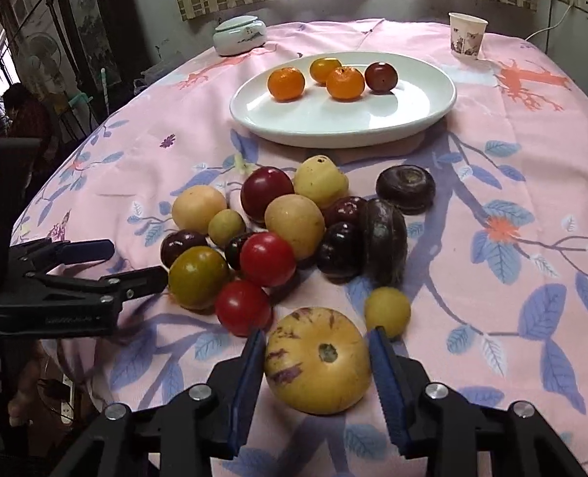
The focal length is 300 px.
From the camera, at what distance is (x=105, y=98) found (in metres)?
1.454

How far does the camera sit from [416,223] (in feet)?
0.655

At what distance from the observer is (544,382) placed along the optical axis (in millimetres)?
105

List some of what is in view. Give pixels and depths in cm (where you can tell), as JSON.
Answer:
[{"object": "round bench", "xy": [567, 145]}, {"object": "standing fan", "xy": [43, 50]}, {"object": "striped yellow fruit", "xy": [318, 359], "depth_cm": 10.0}]

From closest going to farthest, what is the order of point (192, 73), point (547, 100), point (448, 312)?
point (448, 312) → point (547, 100) → point (192, 73)

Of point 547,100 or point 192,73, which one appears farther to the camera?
point 192,73

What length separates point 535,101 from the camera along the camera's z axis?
282 millimetres

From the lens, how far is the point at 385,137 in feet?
0.767

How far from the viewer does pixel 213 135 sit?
347 mm

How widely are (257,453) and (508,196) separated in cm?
24.8

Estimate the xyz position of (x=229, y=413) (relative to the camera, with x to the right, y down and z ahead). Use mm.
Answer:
(-18, 46, 68)

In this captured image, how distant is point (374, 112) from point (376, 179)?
112mm

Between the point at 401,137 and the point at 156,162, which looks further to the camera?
the point at 156,162

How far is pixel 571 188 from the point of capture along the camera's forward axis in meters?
0.181

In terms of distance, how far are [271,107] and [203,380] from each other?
319 mm

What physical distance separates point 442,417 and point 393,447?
0.061m

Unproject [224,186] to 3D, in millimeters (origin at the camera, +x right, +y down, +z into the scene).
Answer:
(-63, -48, 266)

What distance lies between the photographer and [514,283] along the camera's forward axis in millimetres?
149
